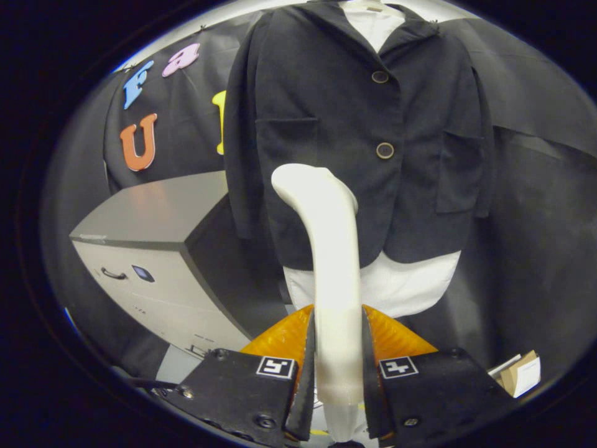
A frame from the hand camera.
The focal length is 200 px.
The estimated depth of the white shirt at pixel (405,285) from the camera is 30 centimeters.
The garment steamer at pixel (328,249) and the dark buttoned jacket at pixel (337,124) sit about 18 centimeters from each other.
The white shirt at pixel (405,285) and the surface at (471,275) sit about 55 centimeters from each other.
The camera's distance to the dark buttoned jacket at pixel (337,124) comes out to 21 centimeters.
